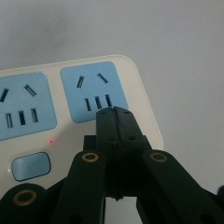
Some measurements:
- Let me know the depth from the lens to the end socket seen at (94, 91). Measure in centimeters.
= 11.8
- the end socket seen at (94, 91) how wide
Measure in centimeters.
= 3.4
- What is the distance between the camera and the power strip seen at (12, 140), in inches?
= 4.0
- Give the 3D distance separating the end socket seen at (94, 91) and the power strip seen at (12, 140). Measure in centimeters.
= 5.1
